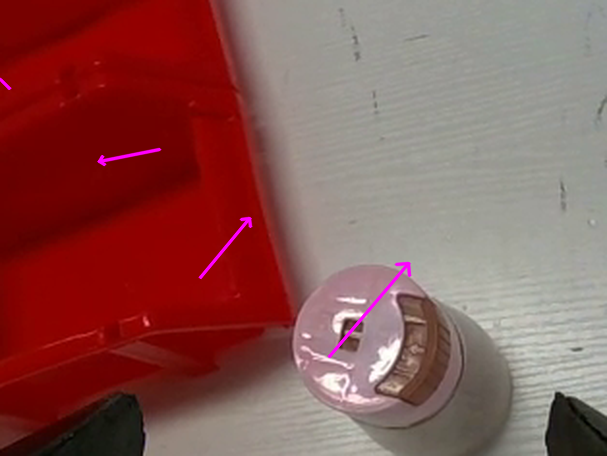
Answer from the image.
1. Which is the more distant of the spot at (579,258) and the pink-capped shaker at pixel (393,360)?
spot at (579,258)
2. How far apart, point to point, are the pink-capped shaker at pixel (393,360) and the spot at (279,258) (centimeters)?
12.8
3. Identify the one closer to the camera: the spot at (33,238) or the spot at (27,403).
spot at (27,403)
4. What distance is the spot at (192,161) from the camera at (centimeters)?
39.1
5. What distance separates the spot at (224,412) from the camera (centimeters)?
35.1
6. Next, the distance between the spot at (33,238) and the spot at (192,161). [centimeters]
10.3
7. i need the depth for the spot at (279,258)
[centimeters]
33.9
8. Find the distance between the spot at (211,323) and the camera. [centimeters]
30.1
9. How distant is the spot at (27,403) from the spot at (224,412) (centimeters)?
8.6
